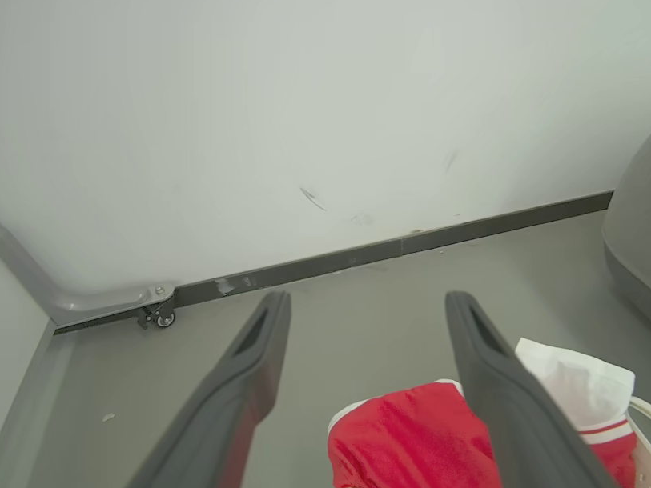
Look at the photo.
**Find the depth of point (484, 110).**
665 mm

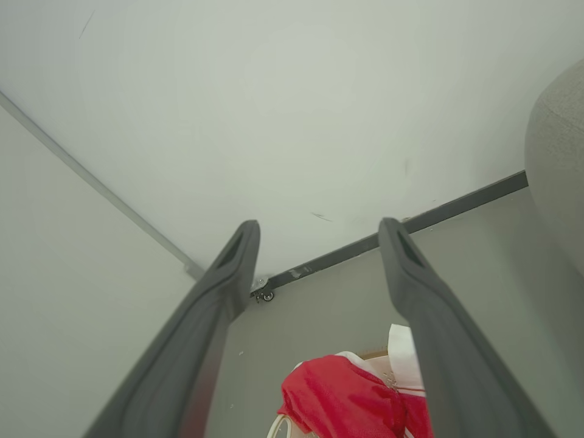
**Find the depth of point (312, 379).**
478 mm

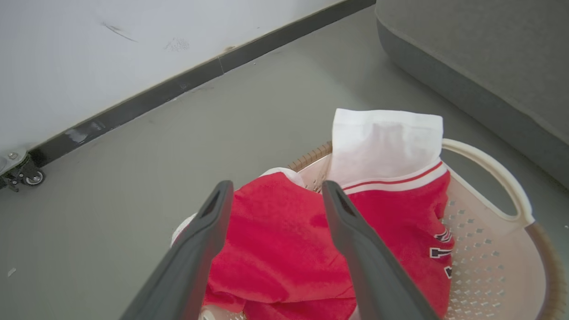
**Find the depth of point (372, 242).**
69 mm

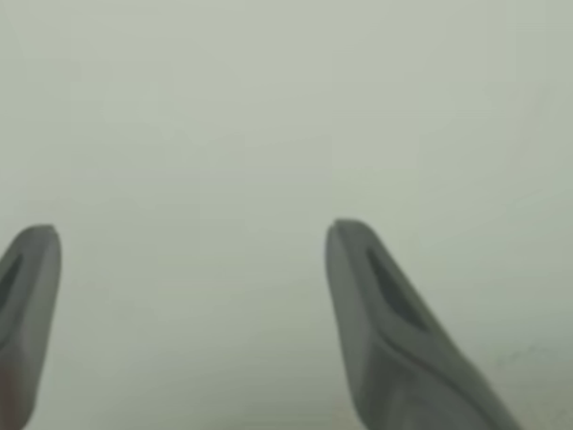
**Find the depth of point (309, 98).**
588 mm

